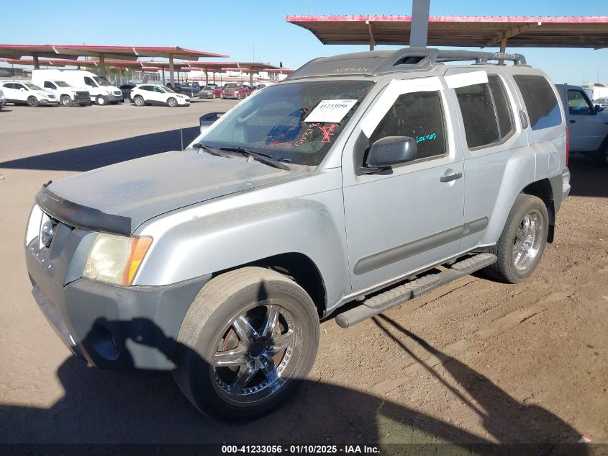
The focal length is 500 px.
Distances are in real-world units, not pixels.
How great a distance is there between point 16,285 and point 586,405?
470 cm

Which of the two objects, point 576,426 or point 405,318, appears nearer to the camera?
point 576,426

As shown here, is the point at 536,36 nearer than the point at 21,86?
Yes

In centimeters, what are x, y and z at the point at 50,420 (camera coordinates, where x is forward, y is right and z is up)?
(288, -147, -112)

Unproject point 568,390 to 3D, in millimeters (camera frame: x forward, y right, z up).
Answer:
(3152, 1679, -1034)

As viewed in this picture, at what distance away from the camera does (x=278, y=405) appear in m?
2.99

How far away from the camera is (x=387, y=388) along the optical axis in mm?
3174

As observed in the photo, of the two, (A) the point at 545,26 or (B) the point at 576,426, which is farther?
(A) the point at 545,26

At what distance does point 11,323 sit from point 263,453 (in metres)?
2.51

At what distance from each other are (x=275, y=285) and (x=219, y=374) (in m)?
0.73

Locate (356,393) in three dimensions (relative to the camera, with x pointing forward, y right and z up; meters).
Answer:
(3.13, 0.33, -1.05)

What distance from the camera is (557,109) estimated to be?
4.96m

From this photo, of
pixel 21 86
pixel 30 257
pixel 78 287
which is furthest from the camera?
pixel 21 86

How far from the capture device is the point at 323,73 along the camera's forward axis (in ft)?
13.2

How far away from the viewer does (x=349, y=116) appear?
10.9 ft

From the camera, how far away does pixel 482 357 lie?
352 cm

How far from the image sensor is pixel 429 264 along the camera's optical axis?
3.82 meters

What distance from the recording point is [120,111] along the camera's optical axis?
31.4m

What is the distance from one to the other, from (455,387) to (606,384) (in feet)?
3.26

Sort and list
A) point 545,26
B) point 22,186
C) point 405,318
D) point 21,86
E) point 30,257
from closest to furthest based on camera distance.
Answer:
point 30,257, point 405,318, point 22,186, point 545,26, point 21,86

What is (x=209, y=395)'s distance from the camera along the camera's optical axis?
266 centimetres

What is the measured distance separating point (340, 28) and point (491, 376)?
41.8 ft

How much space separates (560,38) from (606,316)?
48.2ft
